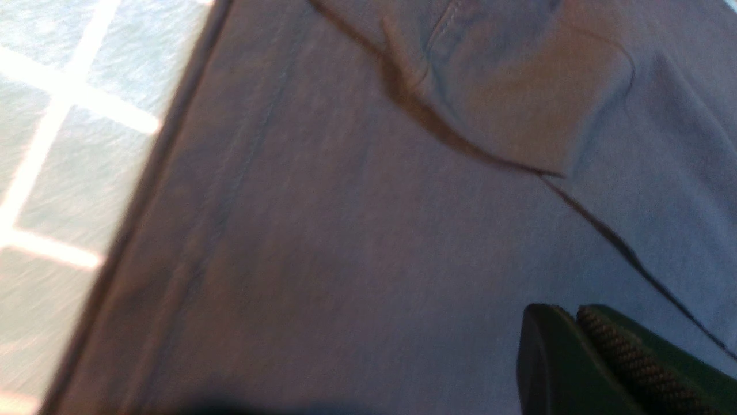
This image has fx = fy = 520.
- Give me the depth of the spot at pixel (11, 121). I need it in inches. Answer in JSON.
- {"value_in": 5.4}
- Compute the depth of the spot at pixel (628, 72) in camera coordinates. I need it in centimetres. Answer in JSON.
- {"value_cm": 24.2}
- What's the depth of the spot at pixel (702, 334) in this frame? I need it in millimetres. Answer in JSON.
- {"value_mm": 291}
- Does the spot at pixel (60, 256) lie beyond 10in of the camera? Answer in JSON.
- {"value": false}
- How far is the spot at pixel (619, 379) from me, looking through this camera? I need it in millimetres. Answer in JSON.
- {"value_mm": 93}
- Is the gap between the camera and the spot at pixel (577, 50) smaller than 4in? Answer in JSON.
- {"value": false}
